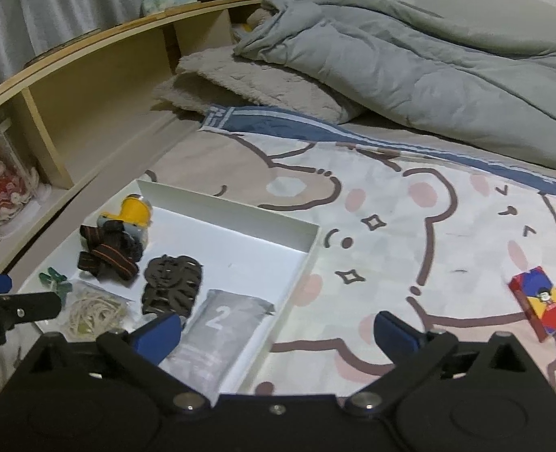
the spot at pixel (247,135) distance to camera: 0.588 m
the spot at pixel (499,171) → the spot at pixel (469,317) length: 0.311 m
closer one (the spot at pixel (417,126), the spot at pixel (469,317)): The spot at pixel (469,317)
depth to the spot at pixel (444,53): 0.576 m
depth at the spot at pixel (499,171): 0.422 m
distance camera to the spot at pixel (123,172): 0.584 m
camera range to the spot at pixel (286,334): 0.295 m
